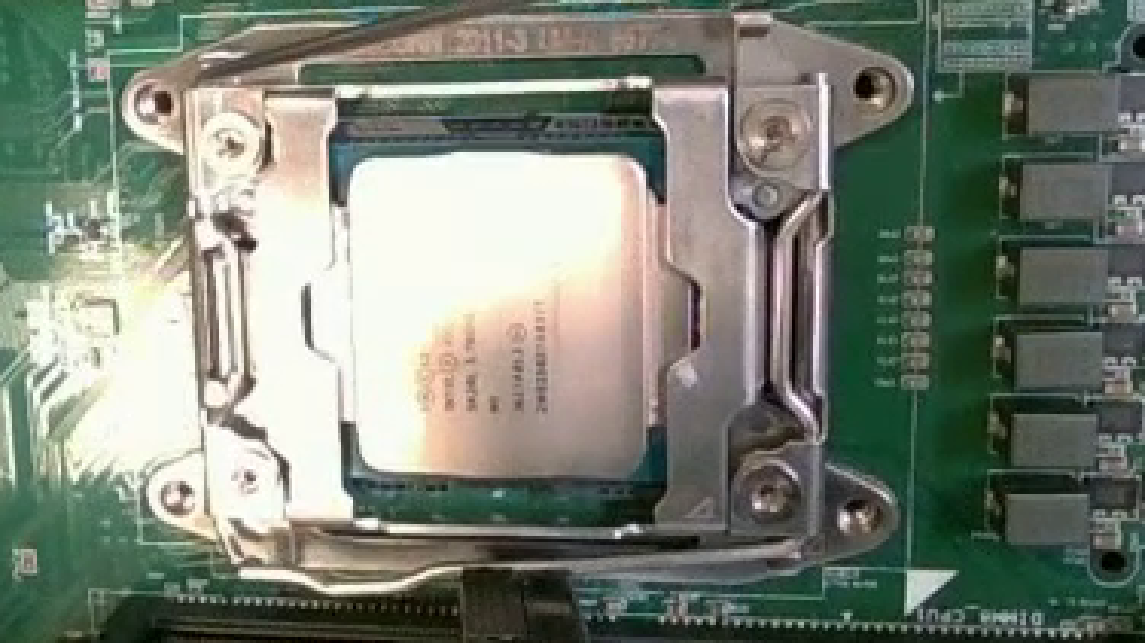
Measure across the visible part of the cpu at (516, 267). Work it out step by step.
Actual size ~ 4.2 cm
Opposite edges: (516, 153), (516, 479)
Size in pixels = 479 - 153 = 326 px
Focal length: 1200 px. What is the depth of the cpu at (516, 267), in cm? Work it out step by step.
Depth = focal length * actual size / size in pixels = 1200 * 4.2 / 326 = 15.5 cm
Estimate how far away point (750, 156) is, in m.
0.147
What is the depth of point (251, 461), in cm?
16.5
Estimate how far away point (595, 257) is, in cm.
15.1
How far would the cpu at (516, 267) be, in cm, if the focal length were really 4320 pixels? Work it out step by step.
Depth = focal length * actual size / size in pixels = 4320 * 4.2 / 326 = 55.7 cm
